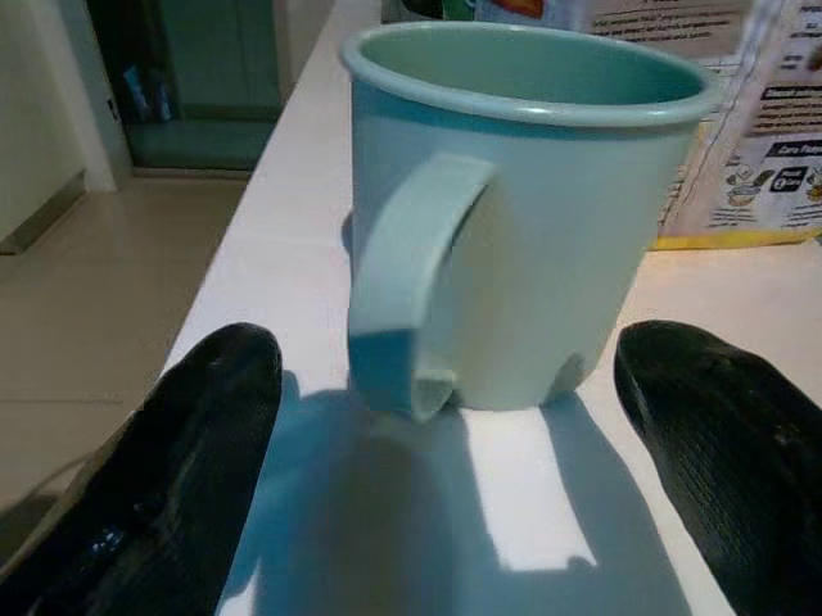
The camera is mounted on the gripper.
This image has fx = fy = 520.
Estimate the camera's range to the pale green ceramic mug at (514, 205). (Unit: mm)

approximately 97 millimetres

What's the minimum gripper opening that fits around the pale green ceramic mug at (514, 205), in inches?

approximately 2.8 inches

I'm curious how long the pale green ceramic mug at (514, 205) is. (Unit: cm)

approximately 10.3 centimetres

